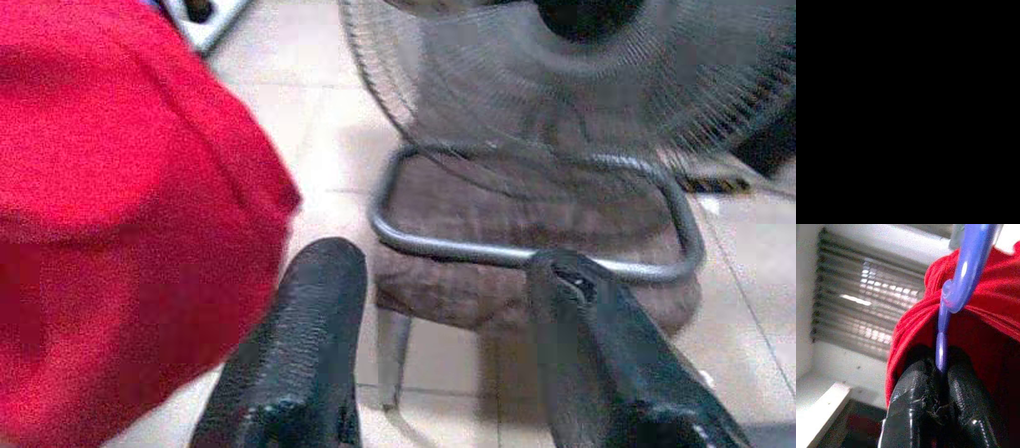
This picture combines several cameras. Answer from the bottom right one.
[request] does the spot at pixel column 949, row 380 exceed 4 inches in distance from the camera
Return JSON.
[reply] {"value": false}
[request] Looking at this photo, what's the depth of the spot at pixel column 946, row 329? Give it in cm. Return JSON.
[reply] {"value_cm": 8.1}
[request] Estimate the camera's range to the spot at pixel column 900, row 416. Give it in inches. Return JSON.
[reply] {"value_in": 2.3}
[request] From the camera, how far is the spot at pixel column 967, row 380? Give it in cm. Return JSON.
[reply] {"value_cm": 6.4}
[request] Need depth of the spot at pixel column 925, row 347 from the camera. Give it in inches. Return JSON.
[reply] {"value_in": 3.3}
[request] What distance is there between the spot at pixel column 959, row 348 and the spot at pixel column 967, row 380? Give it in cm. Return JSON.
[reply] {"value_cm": 2.1}
